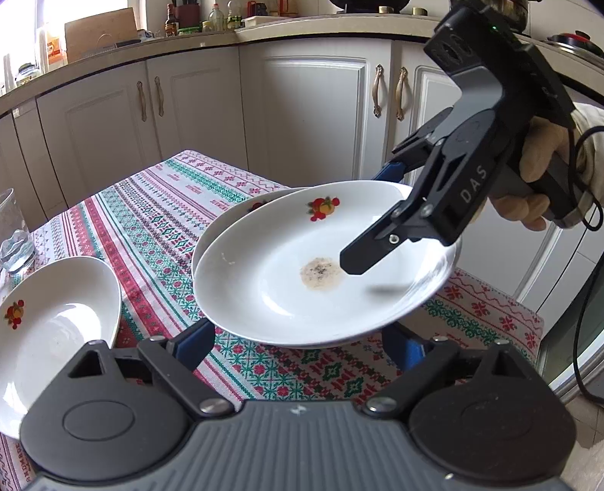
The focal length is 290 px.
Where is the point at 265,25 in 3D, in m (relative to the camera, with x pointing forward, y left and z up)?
(0.707, 0.114, 0.708)

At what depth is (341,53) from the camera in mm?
646

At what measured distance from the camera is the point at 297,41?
28.06 inches

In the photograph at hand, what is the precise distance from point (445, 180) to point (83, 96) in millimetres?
959

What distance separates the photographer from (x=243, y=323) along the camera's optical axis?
14.8 cm

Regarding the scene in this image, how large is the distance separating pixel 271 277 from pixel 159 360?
119mm

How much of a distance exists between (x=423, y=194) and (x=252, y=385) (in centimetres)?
15.0

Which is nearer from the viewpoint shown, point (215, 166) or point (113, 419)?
point (113, 419)

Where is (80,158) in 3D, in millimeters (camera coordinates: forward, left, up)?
(669, 698, 284)

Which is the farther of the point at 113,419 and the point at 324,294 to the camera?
the point at 324,294

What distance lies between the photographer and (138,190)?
0.385 metres

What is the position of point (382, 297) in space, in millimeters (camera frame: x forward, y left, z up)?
(160, -47, -30)

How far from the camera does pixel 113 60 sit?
22.47 inches

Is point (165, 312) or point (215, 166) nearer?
point (165, 312)

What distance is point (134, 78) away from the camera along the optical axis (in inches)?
26.78

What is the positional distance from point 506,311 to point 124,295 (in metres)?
0.338

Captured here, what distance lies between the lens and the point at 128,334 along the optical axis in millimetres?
188

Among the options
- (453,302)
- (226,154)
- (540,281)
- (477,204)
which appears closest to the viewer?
(477,204)

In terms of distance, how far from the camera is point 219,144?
105.2 cm

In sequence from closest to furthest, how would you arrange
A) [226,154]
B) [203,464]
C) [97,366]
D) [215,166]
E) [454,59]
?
[203,464]
[97,366]
[454,59]
[215,166]
[226,154]

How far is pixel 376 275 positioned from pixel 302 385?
0.275 feet

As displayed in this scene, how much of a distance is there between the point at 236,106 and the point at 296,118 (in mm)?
304

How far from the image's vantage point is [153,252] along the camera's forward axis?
0.878ft
